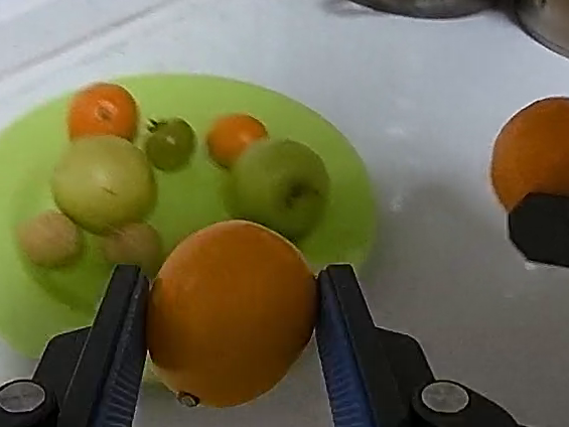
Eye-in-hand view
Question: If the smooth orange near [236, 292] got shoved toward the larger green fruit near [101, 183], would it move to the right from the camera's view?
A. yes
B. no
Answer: B

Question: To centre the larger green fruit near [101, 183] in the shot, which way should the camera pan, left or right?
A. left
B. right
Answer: A

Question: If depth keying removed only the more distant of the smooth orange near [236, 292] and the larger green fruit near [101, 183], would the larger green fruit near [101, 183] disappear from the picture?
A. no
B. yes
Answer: B

